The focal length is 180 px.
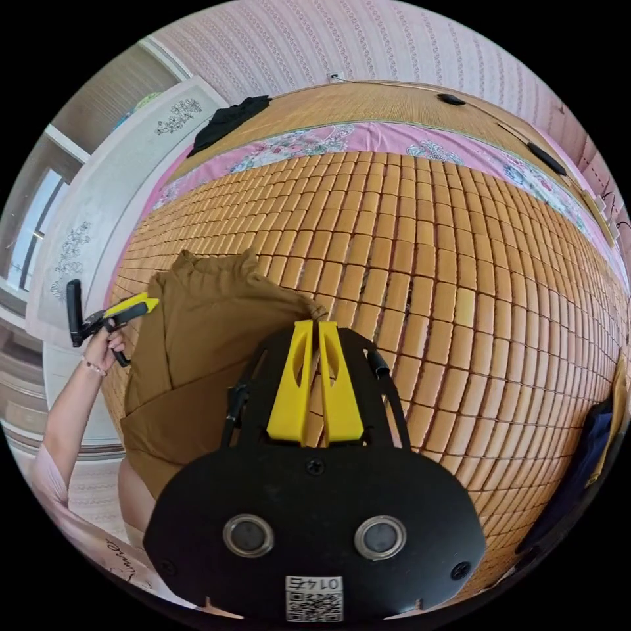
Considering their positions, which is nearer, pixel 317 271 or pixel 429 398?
pixel 429 398

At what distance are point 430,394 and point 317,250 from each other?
20.7 cm

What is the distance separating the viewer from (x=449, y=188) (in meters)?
0.190

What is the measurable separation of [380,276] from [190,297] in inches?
12.09

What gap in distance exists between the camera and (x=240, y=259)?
25.7 centimetres

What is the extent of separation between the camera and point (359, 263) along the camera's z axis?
202 millimetres

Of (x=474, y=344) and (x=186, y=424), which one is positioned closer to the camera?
(x=474, y=344)

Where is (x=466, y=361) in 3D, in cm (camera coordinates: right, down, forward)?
(15.0, 3.9, 14.5)

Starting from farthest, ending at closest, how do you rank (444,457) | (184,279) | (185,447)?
1. (184,279)
2. (185,447)
3. (444,457)

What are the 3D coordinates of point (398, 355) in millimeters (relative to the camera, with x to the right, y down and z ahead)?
(81, 34, 170)

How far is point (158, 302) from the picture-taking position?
1.007ft

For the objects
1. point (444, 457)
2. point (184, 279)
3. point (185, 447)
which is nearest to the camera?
point (444, 457)

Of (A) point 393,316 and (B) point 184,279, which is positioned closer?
(A) point 393,316

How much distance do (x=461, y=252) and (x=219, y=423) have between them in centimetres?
37.9

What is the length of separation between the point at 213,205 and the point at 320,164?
265 millimetres

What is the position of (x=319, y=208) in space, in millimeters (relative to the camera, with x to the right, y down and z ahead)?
(5, -164, 239)

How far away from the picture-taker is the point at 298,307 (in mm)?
211

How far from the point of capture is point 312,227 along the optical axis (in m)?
0.234

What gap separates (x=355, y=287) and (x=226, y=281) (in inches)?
7.63

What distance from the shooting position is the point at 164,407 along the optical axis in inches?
9.75

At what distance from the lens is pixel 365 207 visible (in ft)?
0.717

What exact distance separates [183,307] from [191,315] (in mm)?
35

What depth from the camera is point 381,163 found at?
0.763ft
